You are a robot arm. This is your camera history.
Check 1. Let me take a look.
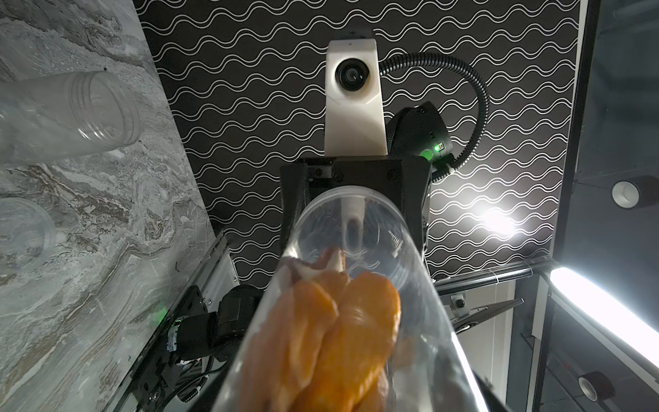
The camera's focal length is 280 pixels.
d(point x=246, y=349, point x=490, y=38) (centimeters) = 74.9
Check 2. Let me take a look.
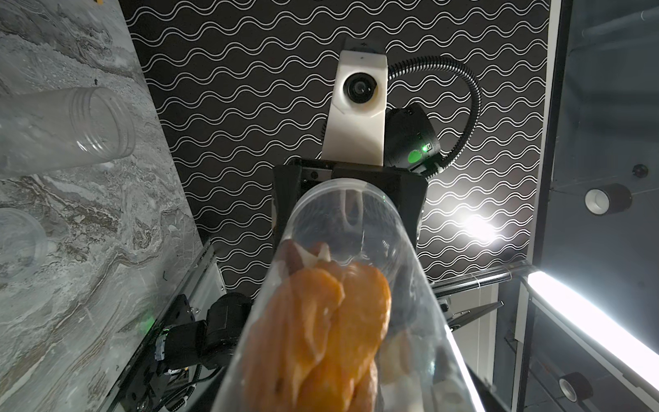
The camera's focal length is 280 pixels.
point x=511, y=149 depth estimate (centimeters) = 70.9
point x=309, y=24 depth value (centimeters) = 60.2
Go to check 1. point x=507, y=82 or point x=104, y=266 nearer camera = point x=104, y=266
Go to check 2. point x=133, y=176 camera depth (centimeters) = 48.9
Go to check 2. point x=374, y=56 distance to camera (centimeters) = 19.2
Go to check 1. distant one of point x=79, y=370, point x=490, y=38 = point x=490, y=38
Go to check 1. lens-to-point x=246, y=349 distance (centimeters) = 8.0
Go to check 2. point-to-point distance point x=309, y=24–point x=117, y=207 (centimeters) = 49.1
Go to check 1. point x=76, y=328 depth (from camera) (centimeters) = 32.2
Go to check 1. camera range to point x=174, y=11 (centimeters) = 57.5
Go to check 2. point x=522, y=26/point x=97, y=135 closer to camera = point x=97, y=135
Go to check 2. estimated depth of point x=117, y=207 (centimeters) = 43.5
